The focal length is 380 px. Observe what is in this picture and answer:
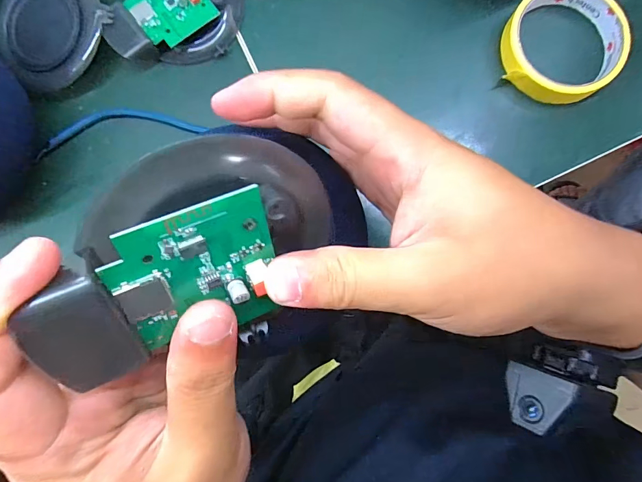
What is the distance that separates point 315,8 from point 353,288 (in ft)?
0.822

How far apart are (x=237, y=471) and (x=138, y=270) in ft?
0.313

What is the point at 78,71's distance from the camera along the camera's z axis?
0.279 meters

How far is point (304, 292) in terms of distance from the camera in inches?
5.65

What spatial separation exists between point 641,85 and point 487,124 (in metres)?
0.145

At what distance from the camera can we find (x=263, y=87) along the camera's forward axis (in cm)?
14.3

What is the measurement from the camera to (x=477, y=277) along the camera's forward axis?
5.22 inches

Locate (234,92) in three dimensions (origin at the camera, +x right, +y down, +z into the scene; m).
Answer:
(-0.033, -0.057, 0.145)

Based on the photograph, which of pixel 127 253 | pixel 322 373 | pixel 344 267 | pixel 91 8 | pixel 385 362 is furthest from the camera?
pixel 322 373

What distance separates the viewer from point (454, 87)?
0.285m

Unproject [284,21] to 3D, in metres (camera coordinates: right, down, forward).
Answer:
(-0.028, -0.173, 0.294)

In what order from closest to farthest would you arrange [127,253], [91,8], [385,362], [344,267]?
[127,253], [344,267], [91,8], [385,362]

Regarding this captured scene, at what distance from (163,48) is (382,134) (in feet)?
0.750

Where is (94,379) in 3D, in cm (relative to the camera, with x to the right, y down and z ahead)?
(-7.6, 4.7, 13.2)

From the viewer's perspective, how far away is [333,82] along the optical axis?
14.0 centimetres

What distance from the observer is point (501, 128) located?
285 millimetres

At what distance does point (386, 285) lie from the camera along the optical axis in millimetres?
139

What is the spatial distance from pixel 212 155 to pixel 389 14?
0.782 feet

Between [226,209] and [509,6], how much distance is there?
0.955 ft

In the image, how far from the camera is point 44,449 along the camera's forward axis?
4.90 inches

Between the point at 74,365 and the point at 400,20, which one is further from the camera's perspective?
the point at 400,20

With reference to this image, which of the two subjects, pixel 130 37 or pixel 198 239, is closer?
pixel 198 239
